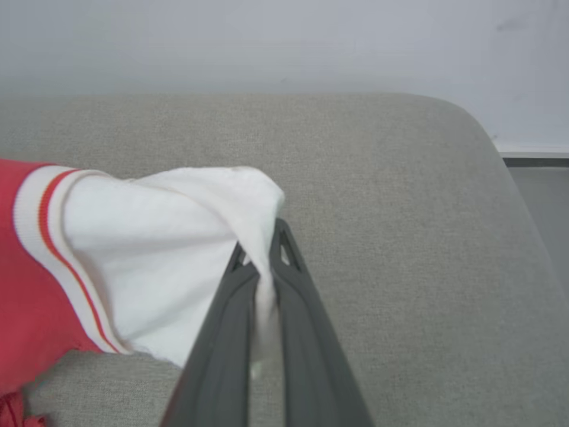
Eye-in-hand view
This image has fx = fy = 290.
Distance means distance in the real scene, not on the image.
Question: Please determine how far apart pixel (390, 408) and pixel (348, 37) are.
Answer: 49.1 cm

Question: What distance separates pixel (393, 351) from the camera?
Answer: 23.5 cm

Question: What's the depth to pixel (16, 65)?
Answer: 45.6 cm

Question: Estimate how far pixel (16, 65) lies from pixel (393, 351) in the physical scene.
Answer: 70.6 cm

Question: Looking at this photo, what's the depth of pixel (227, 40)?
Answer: 45.4 cm

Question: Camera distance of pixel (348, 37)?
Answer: 46.2 cm

